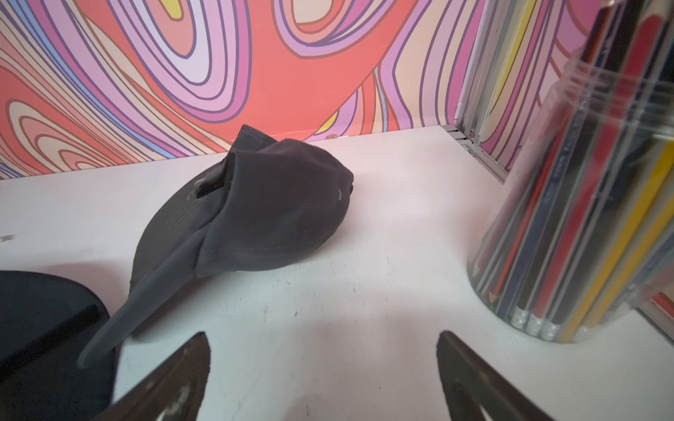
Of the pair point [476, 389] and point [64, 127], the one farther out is point [64, 127].
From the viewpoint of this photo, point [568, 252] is 12.1 centimetres away.
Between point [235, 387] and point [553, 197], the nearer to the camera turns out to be point [553, 197].
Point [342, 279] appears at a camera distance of 21.6 centimetres.
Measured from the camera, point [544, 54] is 28.4 centimetres away.
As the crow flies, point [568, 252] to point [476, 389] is 9.9 centimetres.
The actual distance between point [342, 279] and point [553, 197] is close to 15.4 centimetres.
